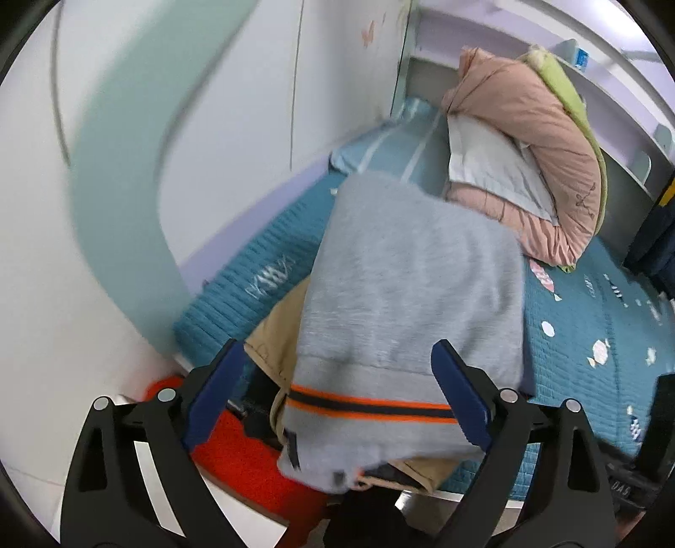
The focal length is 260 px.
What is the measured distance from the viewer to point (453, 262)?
232mm

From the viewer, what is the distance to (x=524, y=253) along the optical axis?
0.520 meters

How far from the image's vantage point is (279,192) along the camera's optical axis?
0.463 meters

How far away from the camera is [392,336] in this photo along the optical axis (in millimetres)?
192

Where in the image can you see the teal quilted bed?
(591, 321)

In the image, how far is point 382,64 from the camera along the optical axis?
61.5 cm

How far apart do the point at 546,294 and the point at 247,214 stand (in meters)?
0.651

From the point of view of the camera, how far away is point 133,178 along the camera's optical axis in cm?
18.6

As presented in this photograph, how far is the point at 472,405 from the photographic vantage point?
0.069 m

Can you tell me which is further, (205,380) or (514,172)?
(514,172)

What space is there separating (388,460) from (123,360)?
0.350m

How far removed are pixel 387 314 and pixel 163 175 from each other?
28.7 centimetres

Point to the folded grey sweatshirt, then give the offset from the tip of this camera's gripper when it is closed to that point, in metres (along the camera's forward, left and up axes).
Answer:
(405, 287), offset (0.086, -0.058, 0.021)

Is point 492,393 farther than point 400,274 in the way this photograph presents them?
No

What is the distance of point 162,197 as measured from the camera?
251mm

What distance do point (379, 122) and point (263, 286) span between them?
2.460 feet

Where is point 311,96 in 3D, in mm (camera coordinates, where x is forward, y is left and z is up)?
(420, 52, 342)

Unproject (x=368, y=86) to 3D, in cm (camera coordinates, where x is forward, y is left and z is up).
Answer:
(60.9, -8.7, 53.6)

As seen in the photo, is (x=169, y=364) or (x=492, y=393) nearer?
(x=492, y=393)
